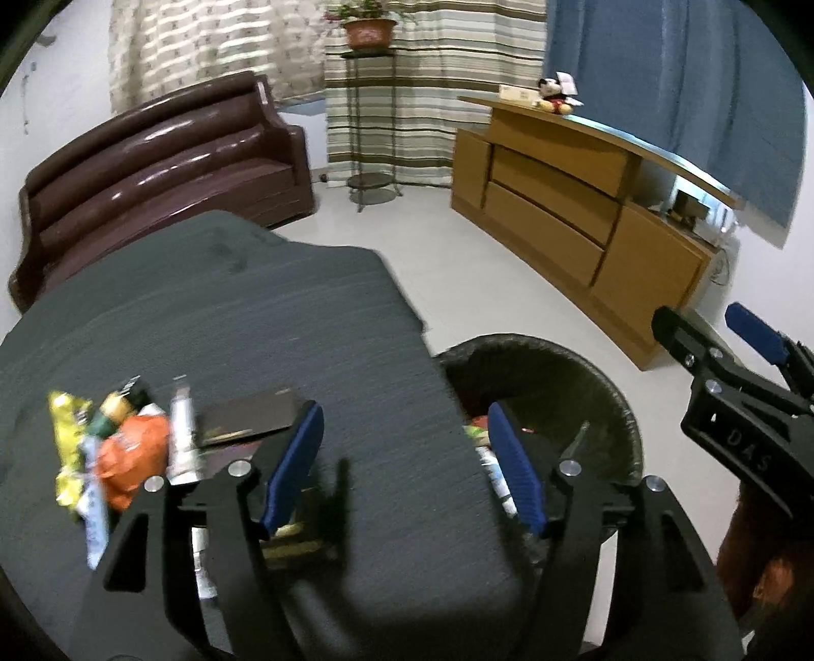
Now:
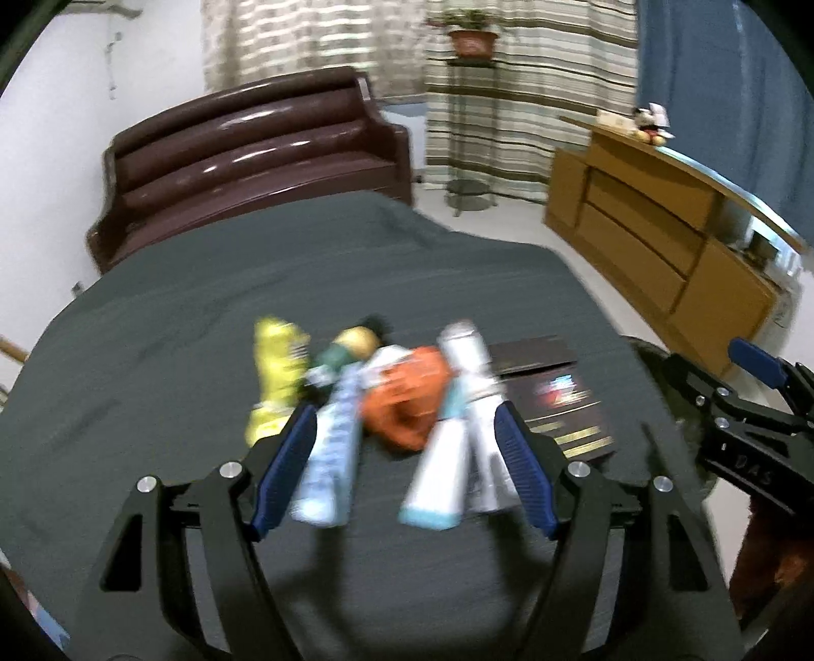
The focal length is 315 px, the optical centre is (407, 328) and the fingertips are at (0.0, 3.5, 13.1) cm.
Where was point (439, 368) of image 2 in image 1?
[140, 442]
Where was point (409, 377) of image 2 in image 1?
[110, 454]
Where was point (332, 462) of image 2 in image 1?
[93, 524]
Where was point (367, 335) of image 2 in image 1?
[118, 401]
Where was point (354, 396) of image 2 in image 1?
[96, 466]
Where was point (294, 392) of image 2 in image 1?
[78, 457]
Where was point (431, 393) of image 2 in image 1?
[135, 468]
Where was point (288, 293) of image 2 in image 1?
[96, 352]
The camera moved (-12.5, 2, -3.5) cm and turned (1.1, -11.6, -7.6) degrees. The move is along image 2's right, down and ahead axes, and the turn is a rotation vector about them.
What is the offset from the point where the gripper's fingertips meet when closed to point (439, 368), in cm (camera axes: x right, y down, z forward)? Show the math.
Match in image 1: (140, 442)
Lens distortion: too large to triangulate
Depth ≈ 15.3 cm
Right of the camera = (x − centre x) × depth ÷ focal length = (439 − 407) × 15.3 ÷ 315 = 1.6 cm
Down from the camera = (y − centre y) × depth ÷ focal length = (368 − 328) × 15.3 ÷ 315 = 1.9 cm
Offset = (right, down, depth) − fingertips = (1.6, 1.9, 15.3) − (0.0, 3.5, 13.1) = (1.6, -1.6, 2.2) cm
If I closed now, would that point be between the fingertips? no
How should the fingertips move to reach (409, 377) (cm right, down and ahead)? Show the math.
Match in image 1: (110, 454)
Lens distortion: too large to triangulate
Depth ≈ 14.7 cm
Right of the camera = (x − centre x) × depth ÷ focal length = (409 − 407) × 14.7 ÷ 315 = 0.1 cm
Down from the camera = (y − centre y) × depth ÷ focal length = (377 − 328) × 14.7 ÷ 315 = 2.3 cm
Offset = (right, down, depth) − fingertips = (0.1, 2.3, 14.7) − (0.0, 3.5, 13.1) = (0.1, -1.2, 1.6) cm
If I closed now, would that point be between the fingertips? no
